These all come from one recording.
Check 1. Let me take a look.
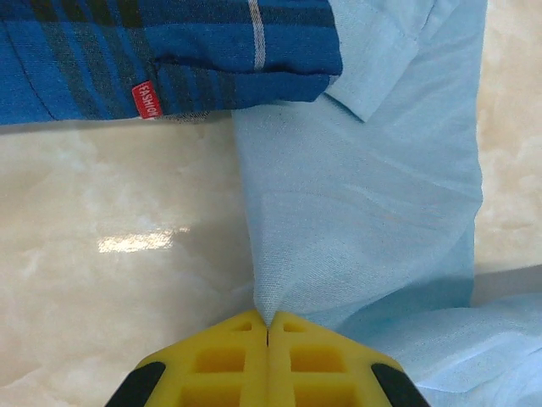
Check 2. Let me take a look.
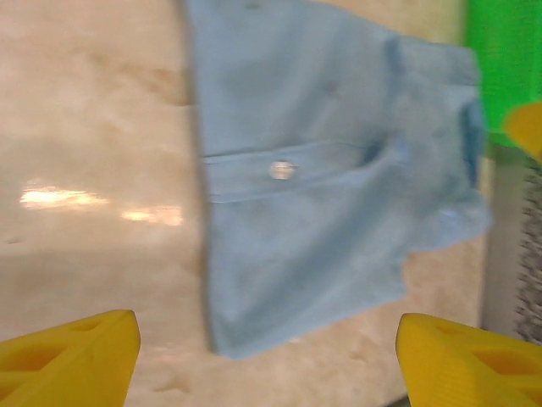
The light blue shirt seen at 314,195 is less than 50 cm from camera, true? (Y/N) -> Y
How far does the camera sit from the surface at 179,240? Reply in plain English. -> That's 21.2 cm.
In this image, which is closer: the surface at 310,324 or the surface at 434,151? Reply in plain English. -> That's the surface at 310,324.
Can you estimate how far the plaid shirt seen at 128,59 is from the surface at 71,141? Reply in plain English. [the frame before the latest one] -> That's roughly 9.5 cm.
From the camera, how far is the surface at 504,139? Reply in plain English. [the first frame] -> I'd say 22.1 cm.
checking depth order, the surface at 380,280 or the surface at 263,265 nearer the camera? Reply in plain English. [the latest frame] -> The nearer one is the surface at 263,265.
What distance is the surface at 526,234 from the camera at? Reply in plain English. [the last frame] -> 59.3 cm or so.
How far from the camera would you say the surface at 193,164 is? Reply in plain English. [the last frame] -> The surface at 193,164 sits about 21.7 cm away.
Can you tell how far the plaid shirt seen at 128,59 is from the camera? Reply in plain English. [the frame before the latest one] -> About 11.1 cm from the camera.
